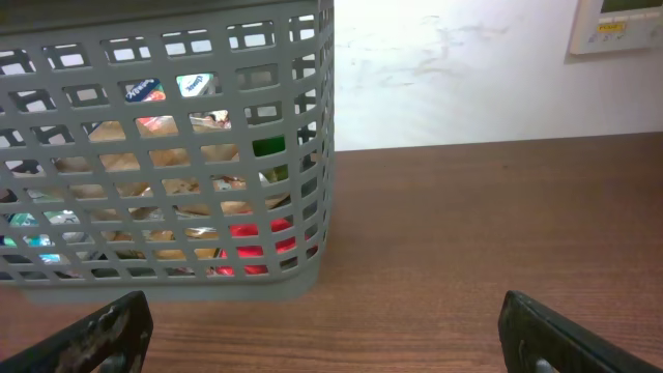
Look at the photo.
Query: Let me know the depth of point (422, 83).
Result: Around 560 millimeters
Query: Point (336, 217) or point (299, 274), farther from camera?
Result: Point (336, 217)
Query: distance from camera to point (83, 42)?
Result: Around 187 millimeters
Query: From this vantage point, how far off is point (208, 248)?
Result: Around 300 millimeters
Query: Camera-wise, point (547, 80) or point (169, 146), which is closer?
Result: Point (169, 146)
Query: How long would a straight line from point (169, 146) to point (208, 248) be?
Result: Around 112 millimeters
Query: How far from point (83, 42) is point (547, 80)?
Result: Around 618 millimeters
